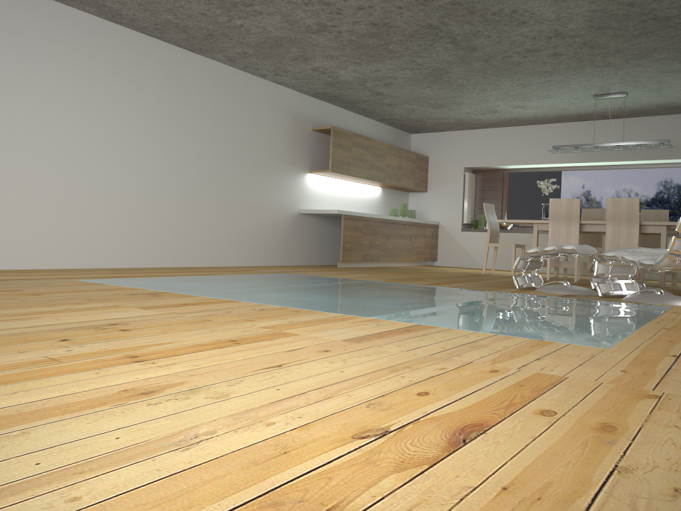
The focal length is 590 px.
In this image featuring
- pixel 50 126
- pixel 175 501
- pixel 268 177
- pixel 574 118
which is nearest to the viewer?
pixel 175 501

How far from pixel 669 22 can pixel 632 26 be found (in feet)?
0.96

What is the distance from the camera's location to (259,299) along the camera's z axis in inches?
141

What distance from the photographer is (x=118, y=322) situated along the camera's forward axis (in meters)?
2.42

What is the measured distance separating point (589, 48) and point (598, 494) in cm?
602

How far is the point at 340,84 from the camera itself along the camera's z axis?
7843 mm

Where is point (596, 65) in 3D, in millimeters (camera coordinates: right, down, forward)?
(2845, -1916, 6559)

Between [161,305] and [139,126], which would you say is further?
[139,126]

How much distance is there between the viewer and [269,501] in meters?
0.84

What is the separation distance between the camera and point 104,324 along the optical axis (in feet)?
7.73

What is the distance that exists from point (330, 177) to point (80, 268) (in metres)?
4.26

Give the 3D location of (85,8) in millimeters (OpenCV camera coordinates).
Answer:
(-2398, -2150, 5542)

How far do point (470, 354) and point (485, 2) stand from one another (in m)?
3.88

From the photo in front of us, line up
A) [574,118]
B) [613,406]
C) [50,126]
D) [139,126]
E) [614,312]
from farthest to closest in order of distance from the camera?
[574,118] > [139,126] > [50,126] > [614,312] > [613,406]

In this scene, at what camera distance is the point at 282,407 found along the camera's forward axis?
1304mm

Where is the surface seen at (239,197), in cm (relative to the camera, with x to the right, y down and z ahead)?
(-127, -51, 742)

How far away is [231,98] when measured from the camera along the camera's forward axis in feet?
23.8

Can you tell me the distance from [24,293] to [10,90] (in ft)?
8.53

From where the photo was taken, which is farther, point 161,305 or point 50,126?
point 50,126

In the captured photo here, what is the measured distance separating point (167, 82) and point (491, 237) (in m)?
4.85

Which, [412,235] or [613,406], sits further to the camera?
[412,235]

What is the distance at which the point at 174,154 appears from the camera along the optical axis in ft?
21.5

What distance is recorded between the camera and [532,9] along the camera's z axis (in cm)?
511
